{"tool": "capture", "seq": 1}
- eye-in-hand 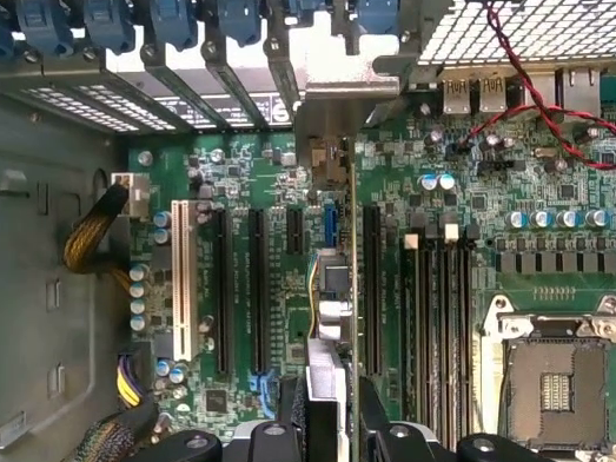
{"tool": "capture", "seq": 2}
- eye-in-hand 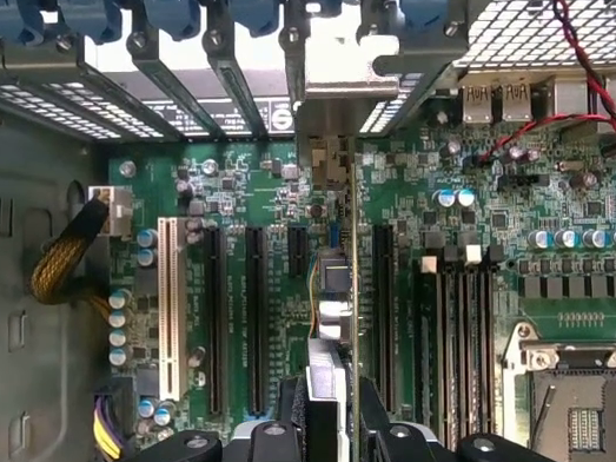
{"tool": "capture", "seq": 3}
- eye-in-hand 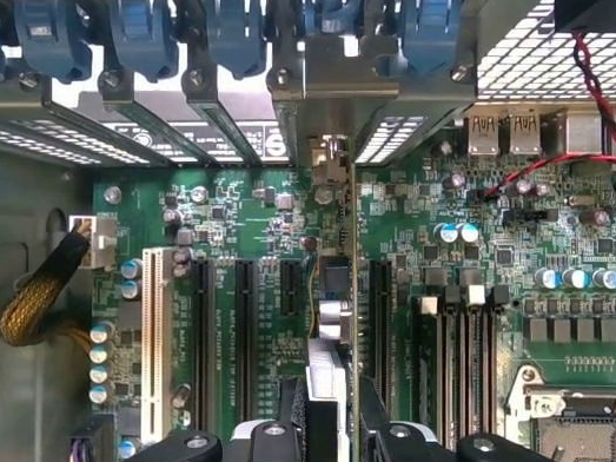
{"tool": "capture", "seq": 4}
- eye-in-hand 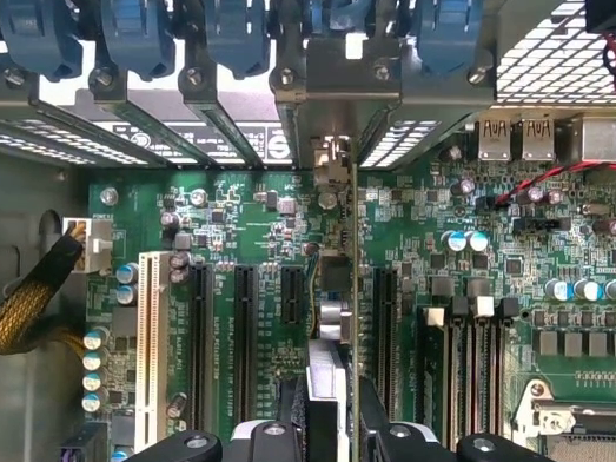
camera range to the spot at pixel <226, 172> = 21.1 cm
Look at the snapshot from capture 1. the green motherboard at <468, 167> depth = 25.1 cm
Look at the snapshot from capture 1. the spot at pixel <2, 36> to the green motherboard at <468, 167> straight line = 21.5 cm
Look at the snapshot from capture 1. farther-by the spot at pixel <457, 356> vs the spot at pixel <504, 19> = 8.5 cm
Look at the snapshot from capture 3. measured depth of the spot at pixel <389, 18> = 10.3 cm
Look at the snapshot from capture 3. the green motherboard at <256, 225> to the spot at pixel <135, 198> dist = 5.9 cm
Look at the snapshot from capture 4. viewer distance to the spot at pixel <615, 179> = 19.4 cm
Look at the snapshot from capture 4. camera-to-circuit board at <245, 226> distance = 21.1 cm
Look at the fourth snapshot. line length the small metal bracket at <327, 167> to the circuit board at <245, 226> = 6.3 cm
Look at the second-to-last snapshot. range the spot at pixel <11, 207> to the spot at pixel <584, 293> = 24.6 cm
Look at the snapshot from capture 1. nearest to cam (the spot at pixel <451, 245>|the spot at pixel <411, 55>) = The spot at pixel <411, 55>
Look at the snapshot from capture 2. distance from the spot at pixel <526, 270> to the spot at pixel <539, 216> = 2.7 cm
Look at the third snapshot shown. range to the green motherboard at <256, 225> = 21.8 cm
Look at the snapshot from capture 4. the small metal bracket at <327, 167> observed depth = 16.2 cm
